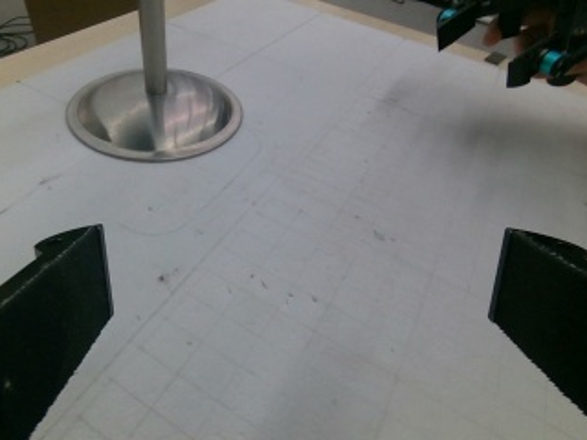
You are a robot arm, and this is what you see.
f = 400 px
[request] What is the distance between the camera and the spot at pixel 277,176?
A) 4.9 centimeters
B) 30.7 centimeters
C) 16.7 centimeters
D) 9.1 centimeters
[reply] B
[request] closer one? the spot at pixel 99,28 / the spot at pixel 564,231
A) the spot at pixel 99,28
B) the spot at pixel 564,231
[reply] B
[request] If I'm looking through this camera, how far away is the spot at pixel 523,184?
A) 151.5 centimeters
B) 35.7 centimeters
C) 312.0 centimeters
D) 73.6 centimeters
[reply] B
[request] Estimate the camera's range to the spot at pixel 266,318.
A) 10.7 centimeters
B) 5.3 centimeters
C) 21.9 centimeters
D) 44.9 centimeters
[reply] C
[request] Find the distance between the spot at pixel 294,173 and the camera.
A) 66.8 centimeters
B) 31.3 centimeters
[reply] B
[request] Where along the depth axis is the spot at pixel 314,131, counting from the camera?
A) 114.7 centimeters
B) 204.6 centimeters
C) 64.3 centimeters
D) 36.0 centimeters
[reply] D
